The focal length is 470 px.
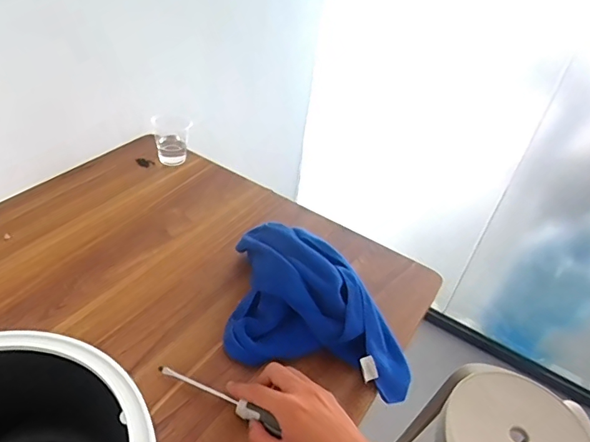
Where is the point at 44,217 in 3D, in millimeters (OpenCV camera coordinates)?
(-369, -5, 673)

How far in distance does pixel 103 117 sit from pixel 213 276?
0.458 m

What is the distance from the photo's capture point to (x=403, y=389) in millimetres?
531

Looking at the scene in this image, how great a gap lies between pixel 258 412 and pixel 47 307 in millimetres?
295

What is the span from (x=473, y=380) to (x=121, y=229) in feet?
2.204

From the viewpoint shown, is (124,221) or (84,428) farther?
(124,221)

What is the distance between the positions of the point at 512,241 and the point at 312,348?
3.442 ft

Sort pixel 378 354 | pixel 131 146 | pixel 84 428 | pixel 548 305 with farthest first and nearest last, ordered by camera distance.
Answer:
1. pixel 548 305
2. pixel 131 146
3. pixel 378 354
4. pixel 84 428

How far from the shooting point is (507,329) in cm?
144.3

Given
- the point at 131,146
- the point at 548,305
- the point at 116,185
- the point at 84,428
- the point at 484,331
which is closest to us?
the point at 84,428

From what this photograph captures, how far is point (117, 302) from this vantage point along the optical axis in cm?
57.0

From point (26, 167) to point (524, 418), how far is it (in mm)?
961

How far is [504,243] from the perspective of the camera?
1399 mm

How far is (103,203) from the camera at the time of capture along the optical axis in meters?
0.715

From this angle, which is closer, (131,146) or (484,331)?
(131,146)

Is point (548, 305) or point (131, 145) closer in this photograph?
point (131, 145)

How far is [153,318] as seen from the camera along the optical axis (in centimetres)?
56.0

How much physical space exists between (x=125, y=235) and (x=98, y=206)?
84mm

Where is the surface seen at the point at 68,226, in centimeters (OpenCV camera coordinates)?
(-32.7, 0.8, 66.0)

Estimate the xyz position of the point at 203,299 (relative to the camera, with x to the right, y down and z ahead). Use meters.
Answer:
(-0.118, 0.103, 0.595)

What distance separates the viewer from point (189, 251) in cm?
65.8

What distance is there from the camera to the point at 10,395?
359 millimetres

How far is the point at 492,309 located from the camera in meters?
1.446
